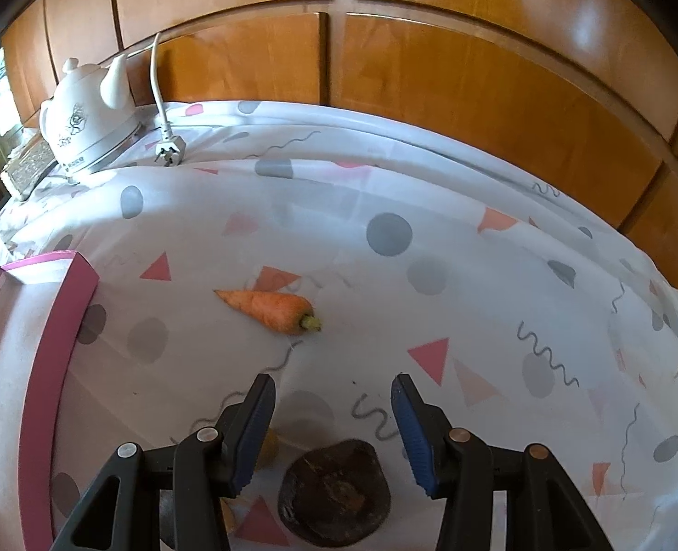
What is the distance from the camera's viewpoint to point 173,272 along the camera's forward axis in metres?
0.165

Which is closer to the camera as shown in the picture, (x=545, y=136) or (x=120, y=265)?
(x=120, y=265)

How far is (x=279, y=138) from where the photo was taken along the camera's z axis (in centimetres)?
25.6

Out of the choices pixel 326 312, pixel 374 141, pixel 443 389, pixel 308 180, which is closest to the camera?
pixel 443 389

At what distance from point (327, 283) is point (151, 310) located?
11.2cm

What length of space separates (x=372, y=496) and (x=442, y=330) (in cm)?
9.9

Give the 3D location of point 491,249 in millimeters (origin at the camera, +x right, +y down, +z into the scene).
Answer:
(103, -20, 173)

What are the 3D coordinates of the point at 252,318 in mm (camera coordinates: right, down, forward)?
(-48, 23, 151)

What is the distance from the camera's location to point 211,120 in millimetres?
294

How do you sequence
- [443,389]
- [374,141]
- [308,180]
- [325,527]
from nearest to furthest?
1. [325,527]
2. [443,389]
3. [308,180]
4. [374,141]

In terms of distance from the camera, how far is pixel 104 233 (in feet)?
0.608

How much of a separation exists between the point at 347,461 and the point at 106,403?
13.8 cm

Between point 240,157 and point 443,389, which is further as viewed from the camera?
point 240,157

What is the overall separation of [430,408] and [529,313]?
0.127 meters

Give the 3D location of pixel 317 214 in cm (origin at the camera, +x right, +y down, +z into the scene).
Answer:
(-1.4, -4.2, 19.1)

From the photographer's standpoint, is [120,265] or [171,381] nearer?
[171,381]

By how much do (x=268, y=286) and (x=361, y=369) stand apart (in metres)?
0.072

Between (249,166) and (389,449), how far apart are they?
0.672ft

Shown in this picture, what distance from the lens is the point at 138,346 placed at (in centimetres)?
13.2

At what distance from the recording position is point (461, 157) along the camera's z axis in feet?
0.774

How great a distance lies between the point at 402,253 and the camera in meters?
0.180

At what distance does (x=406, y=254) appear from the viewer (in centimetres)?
18.0

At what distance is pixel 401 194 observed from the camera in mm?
182
